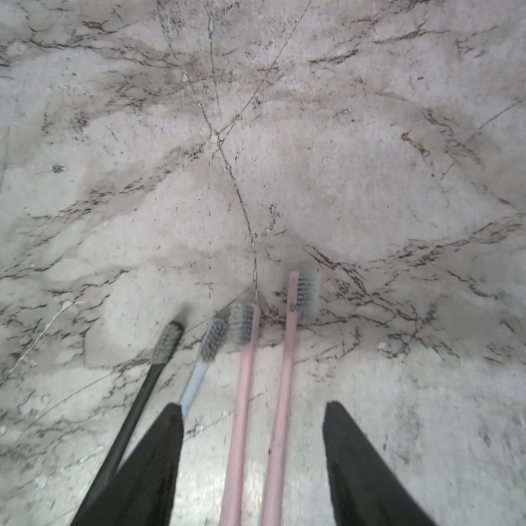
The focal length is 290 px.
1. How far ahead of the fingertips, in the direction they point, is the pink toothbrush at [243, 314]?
76 millimetres
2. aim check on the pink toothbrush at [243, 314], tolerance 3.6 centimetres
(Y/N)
Y
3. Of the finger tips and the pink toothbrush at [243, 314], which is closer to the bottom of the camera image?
the finger tips
